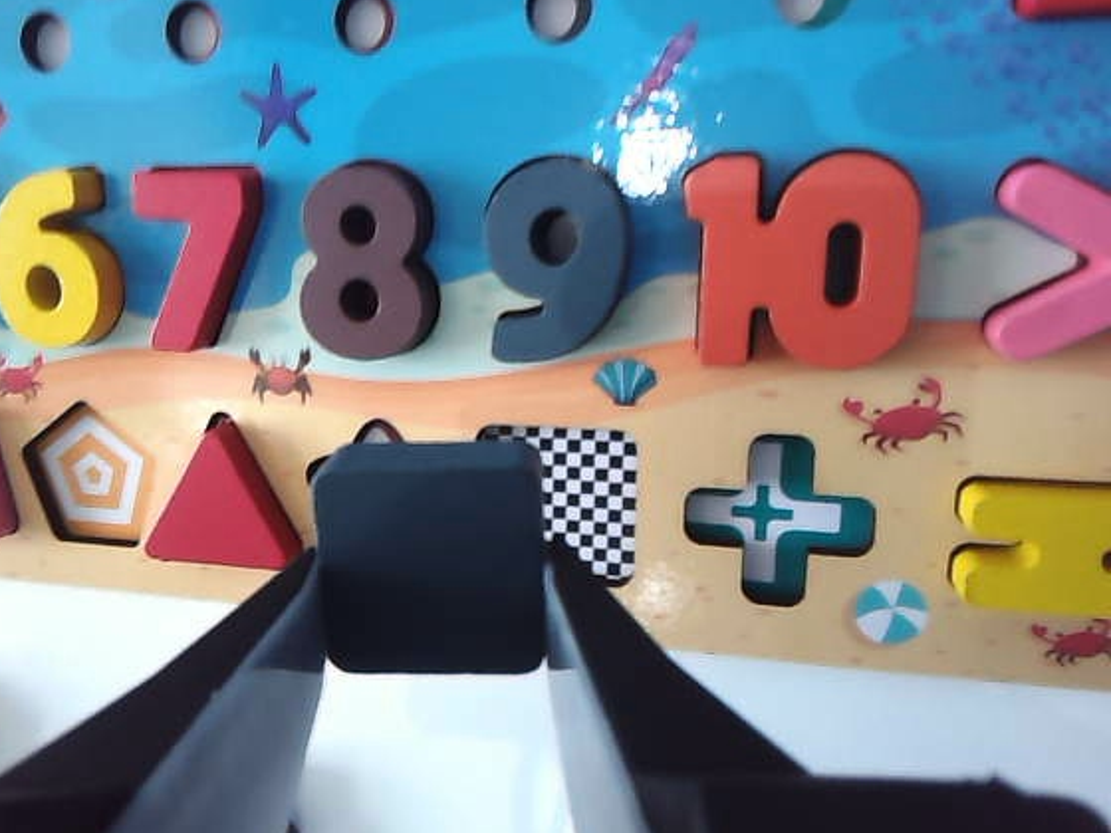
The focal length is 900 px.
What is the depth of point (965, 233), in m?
0.165
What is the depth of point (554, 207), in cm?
17.6
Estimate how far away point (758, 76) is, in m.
0.169
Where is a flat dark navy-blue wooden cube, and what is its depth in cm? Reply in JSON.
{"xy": [431, 554], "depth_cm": 11.0}
